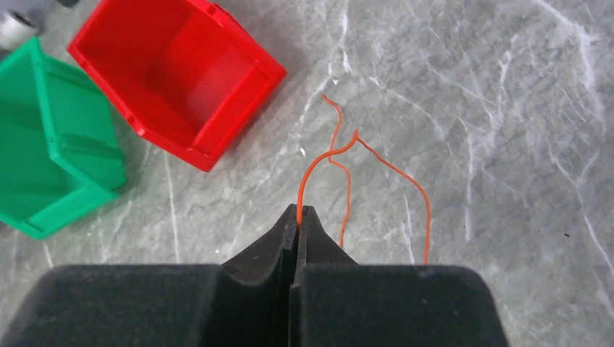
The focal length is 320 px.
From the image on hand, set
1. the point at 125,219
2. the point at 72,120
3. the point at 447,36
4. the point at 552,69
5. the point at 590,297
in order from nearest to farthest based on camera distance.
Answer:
the point at 590,297 → the point at 552,69 → the point at 447,36 → the point at 72,120 → the point at 125,219

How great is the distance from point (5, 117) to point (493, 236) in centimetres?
52.2

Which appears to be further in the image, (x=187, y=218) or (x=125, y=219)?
(x=125, y=219)

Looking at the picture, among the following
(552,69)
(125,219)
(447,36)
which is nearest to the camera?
(552,69)

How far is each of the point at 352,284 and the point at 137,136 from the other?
39.4cm

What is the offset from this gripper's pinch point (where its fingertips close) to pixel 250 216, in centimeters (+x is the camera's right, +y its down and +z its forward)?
(-5.4, 2.4, 15.3)

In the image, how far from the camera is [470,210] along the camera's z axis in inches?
9.54

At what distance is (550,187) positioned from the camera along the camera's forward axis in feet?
0.748

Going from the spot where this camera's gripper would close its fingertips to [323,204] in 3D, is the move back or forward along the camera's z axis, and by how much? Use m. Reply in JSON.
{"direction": "forward", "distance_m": 0.131}

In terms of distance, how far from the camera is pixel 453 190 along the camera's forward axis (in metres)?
0.248

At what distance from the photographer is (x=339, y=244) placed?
27.1cm

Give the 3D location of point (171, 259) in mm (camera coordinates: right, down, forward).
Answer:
(-146, 91, 324)

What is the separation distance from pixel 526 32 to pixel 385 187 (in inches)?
6.52

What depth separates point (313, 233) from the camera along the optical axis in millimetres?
104

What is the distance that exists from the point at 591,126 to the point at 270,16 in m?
0.296

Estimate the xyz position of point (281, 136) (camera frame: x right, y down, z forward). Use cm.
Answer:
(-3.0, -3.4, 30.3)

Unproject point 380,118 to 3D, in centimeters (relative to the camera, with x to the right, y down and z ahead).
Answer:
(5.9, -4.6, 27.5)

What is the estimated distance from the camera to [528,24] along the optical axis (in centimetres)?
24.7

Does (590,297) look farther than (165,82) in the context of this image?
No

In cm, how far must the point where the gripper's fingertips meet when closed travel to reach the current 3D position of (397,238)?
13.6

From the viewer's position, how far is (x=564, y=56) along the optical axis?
23.6cm

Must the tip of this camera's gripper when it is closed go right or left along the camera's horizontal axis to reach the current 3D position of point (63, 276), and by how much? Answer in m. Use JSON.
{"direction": "left", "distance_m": 0.020}

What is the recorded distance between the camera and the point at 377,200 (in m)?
0.266

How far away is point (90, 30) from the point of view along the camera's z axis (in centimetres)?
30.0

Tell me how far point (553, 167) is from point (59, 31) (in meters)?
0.604

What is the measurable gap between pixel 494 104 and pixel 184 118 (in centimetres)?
30.0
